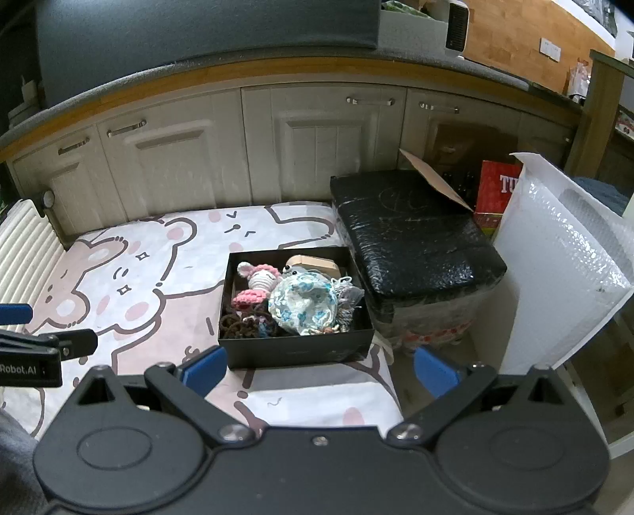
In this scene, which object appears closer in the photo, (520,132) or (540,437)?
(540,437)

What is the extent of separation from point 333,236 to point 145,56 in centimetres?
55.3

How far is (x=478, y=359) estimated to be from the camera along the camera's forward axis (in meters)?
0.581

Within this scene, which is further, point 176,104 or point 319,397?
point 176,104

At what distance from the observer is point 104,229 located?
0.631 metres

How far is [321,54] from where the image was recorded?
1.437ft

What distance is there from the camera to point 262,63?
1.434 feet

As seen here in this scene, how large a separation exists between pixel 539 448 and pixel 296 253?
0.461m

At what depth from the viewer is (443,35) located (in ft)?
2.018

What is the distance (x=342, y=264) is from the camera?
515 mm

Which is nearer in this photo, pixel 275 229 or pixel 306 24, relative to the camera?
pixel 306 24

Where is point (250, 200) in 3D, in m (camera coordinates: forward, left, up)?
(0.686, 0.179, 0.183)

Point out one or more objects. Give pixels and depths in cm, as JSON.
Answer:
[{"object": "black open box", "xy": [293, 351], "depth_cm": 37.4}, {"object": "black wrapped block", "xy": [412, 230], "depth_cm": 49.5}, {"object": "red carton", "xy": [495, 190], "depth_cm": 51.5}, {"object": "blue floral cloth pouch", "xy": [303, 303], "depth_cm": 39.3}, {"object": "bear-print mat", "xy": [139, 293], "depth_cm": 48.1}]

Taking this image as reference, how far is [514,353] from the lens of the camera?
464mm

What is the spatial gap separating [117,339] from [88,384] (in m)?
0.446

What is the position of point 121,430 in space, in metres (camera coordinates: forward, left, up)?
(0.047, 0.044, -0.034)

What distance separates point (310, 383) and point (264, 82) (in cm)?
54.2

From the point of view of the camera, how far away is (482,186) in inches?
20.05
